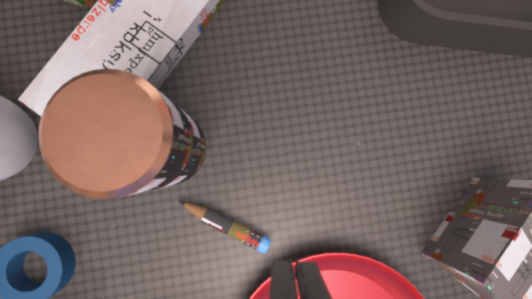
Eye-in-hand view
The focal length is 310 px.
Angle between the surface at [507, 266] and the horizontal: 29 degrees
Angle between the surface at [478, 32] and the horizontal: 90 degrees
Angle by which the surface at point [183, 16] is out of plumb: 90 degrees
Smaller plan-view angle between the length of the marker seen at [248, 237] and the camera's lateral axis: 27 degrees
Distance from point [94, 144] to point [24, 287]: 19 cm
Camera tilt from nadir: 4 degrees
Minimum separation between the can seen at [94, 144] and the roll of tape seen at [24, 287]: 8 cm
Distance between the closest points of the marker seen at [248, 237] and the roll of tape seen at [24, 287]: 10 cm
